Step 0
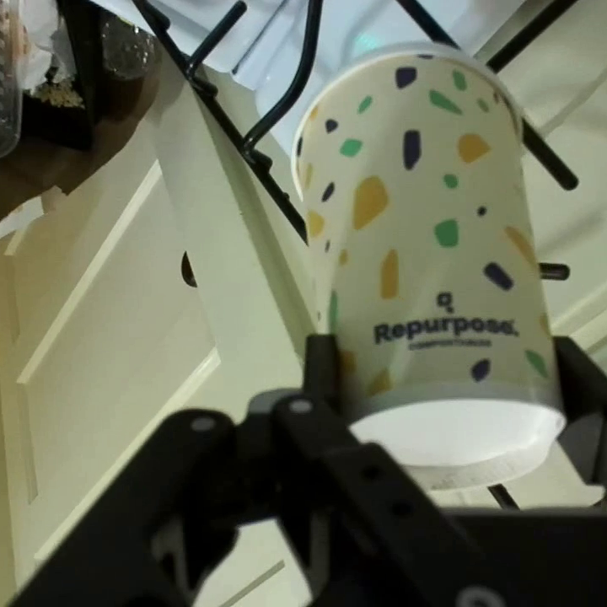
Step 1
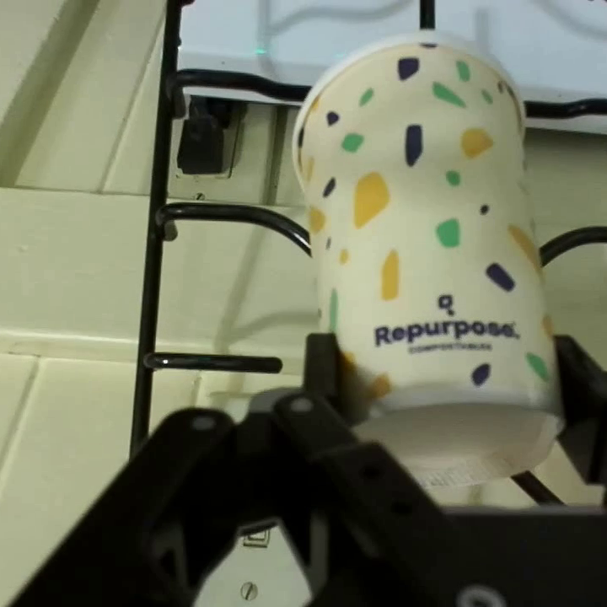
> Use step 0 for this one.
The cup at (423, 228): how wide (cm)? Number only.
5.8
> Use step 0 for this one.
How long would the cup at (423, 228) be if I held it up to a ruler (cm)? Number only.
12.8
